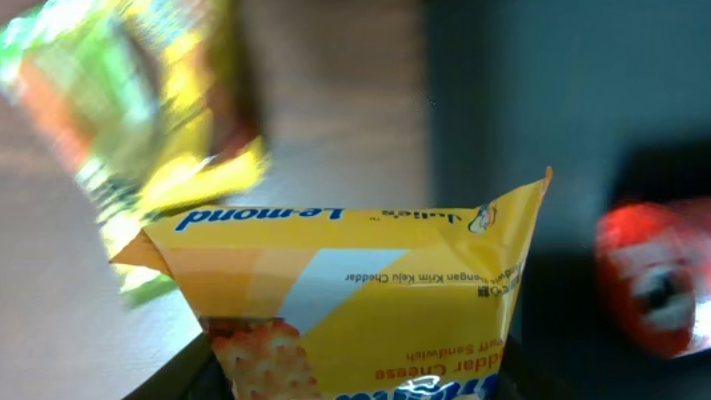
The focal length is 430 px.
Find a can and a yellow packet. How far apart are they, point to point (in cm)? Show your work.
Can: at (687, 251), depth ≈ 17.8 cm
Yellow packet: at (353, 302), depth ≈ 6.9 cm
Offset across the image ≈ 13.9 cm
Depth offset = 17.8 − 6.9 = 10.9 cm
Distance = √(offset across the image² + depth offset²) = √(13.9² + 10.9²) = 17.7 cm
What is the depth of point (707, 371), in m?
0.20
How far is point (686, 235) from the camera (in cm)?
18.2
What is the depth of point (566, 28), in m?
0.21
